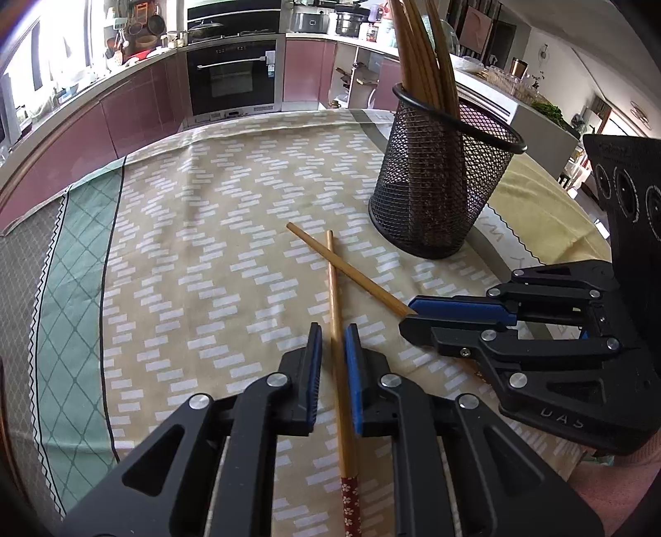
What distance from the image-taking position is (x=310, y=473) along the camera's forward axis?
0.086 m

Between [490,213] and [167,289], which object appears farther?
[490,213]

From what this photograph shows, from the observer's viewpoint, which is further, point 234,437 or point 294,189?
point 294,189

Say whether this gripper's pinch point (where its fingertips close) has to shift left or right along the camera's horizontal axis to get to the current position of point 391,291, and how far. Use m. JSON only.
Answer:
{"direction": "right", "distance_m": 0.036}

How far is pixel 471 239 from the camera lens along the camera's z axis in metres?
0.187

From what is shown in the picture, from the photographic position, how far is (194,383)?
103 millimetres

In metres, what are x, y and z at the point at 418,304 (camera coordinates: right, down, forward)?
(0.046, 0.020, 0.131)

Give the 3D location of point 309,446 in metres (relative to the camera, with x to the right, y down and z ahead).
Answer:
(-0.010, 0.081, 0.094)

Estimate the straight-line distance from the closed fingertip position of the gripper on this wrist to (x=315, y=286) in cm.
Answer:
2.9

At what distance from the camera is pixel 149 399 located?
0.091 m

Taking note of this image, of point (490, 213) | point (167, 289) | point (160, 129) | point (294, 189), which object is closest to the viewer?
point (167, 289)

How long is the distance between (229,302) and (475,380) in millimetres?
147

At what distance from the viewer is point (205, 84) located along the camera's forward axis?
4.974 feet

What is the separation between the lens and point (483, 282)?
0.530 ft

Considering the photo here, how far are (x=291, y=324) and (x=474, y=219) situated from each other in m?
0.133

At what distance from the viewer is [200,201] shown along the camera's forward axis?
175 millimetres

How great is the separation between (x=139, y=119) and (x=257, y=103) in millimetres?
1282

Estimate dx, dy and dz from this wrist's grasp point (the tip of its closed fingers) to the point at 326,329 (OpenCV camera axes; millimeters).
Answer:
(-3, -3, 0)

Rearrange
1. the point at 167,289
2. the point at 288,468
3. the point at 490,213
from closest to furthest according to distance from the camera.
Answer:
the point at 288,468, the point at 167,289, the point at 490,213

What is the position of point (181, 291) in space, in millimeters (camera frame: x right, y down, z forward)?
(-89, 14, 131)

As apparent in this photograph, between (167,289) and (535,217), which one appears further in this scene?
(535,217)

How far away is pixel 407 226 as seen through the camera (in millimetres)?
158

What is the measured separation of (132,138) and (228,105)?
128.1cm

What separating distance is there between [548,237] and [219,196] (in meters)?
0.338

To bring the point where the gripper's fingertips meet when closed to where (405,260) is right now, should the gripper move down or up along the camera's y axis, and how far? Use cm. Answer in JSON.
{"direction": "up", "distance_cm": 3.9}

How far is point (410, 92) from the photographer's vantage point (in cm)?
12.2

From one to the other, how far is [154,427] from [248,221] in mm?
143
